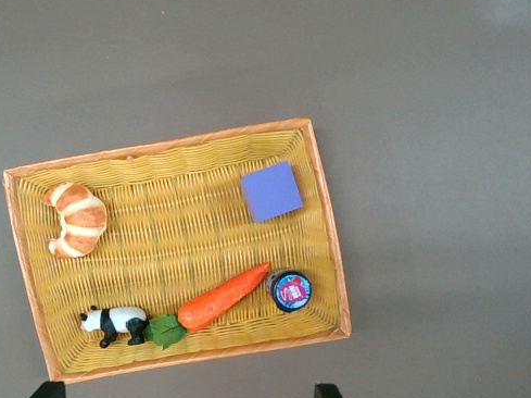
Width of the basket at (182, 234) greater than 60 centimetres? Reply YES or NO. NO
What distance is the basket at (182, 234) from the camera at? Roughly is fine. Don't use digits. fifty-nine centimetres
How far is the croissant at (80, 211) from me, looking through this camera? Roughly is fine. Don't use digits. fifty-four centimetres
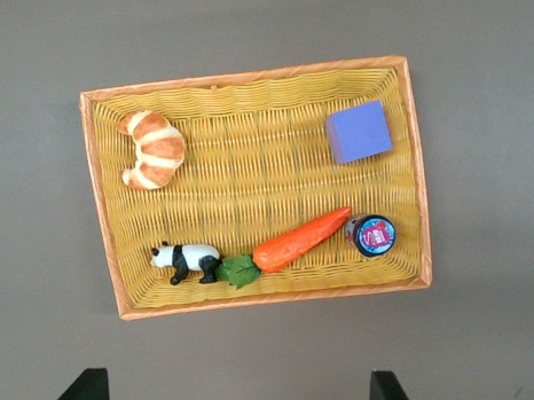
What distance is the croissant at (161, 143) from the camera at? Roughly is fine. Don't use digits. fifty-four centimetres
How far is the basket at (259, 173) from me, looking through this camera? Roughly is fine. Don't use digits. fifty-nine centimetres
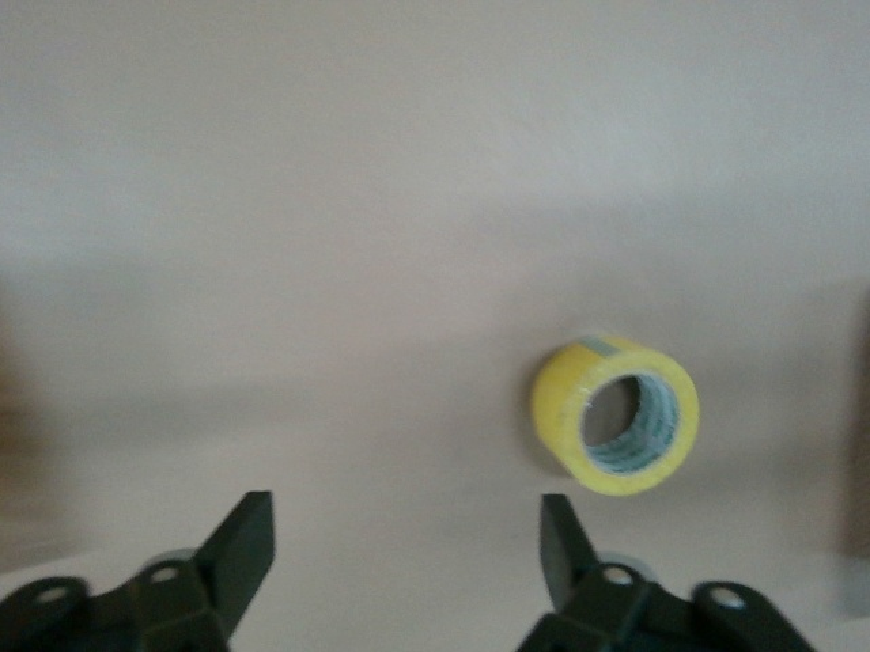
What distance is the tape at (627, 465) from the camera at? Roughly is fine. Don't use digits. thirty-nine centimetres
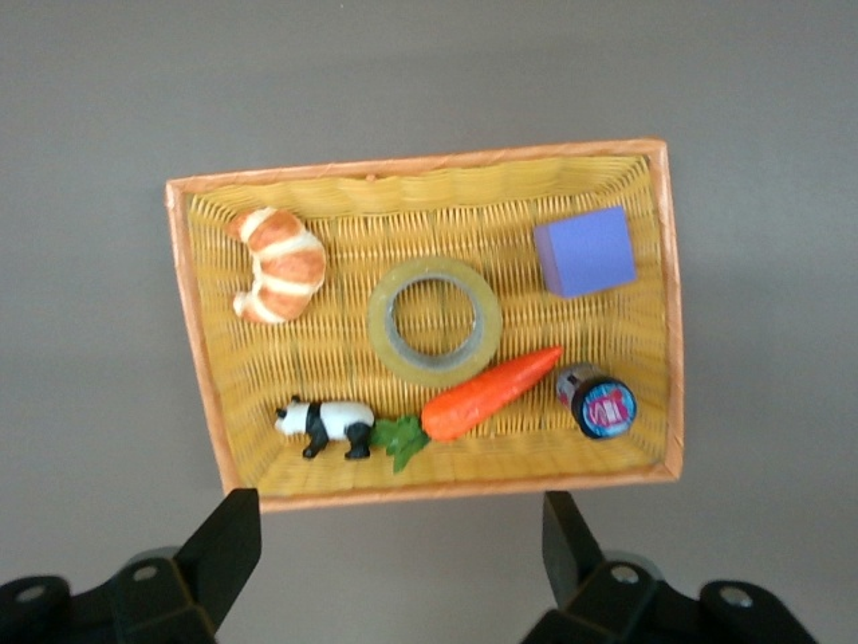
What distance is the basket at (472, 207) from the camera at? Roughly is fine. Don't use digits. forty-six centimetres
